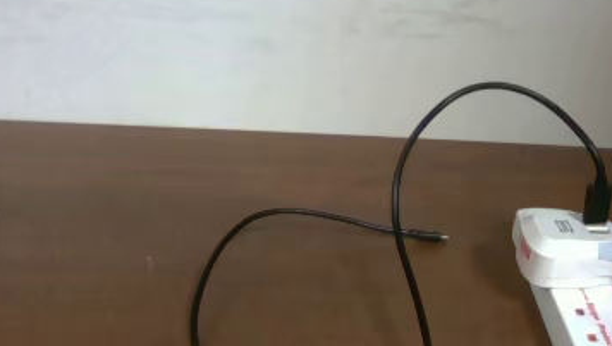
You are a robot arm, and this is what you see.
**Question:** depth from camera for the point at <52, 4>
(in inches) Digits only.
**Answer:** 23.3

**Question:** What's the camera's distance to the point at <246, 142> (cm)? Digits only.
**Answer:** 60.6

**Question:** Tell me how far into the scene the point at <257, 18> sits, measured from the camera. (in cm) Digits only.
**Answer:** 58.1

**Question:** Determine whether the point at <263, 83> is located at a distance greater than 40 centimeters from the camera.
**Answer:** Yes.

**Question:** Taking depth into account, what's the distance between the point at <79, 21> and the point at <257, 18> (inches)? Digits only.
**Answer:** 7.2

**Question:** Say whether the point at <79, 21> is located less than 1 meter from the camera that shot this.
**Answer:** Yes.

